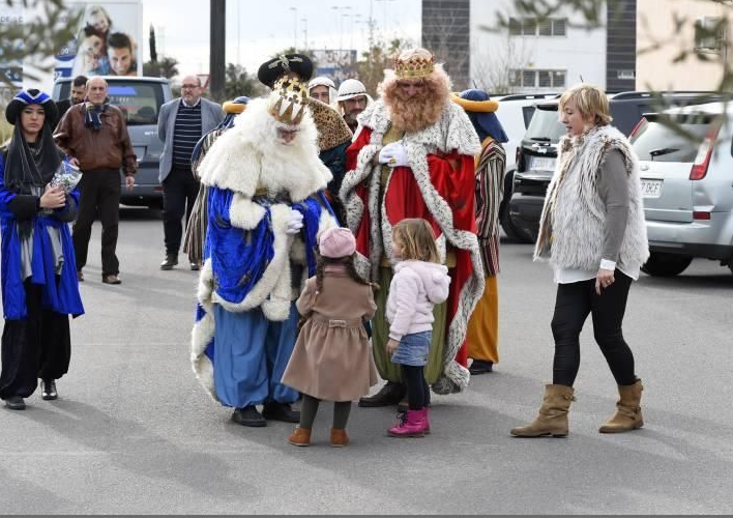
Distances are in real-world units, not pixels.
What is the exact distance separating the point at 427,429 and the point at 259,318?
1052mm

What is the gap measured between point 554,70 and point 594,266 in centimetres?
7118

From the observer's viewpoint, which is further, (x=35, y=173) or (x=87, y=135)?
(x=87, y=135)

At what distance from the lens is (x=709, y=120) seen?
3258 millimetres

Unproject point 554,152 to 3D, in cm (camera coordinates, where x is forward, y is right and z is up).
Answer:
(1691, 211, 119)

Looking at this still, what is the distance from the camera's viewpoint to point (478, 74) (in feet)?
202

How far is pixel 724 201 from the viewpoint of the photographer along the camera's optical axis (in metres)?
13.9

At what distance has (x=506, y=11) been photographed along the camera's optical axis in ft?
10.2

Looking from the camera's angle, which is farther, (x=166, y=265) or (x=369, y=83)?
(x=369, y=83)

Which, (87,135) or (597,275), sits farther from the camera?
(87,135)

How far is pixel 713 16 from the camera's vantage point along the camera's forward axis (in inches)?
126

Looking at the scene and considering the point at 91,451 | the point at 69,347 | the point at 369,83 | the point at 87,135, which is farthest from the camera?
the point at 369,83

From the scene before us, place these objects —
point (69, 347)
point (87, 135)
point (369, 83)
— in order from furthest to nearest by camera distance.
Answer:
1. point (369, 83)
2. point (87, 135)
3. point (69, 347)

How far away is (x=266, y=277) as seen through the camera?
7749mm

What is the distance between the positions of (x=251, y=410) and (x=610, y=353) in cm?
191

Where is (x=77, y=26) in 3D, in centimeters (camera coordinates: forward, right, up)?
(318, -61, 49)

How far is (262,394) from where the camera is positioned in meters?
7.91

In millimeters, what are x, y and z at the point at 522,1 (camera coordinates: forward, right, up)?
(3116, 322, 532)

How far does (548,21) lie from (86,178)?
11.9 metres

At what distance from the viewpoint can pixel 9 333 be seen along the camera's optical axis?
832 cm

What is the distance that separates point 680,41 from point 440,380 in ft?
18.0

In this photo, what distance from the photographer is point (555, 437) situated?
763cm

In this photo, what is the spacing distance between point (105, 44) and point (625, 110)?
61.9ft
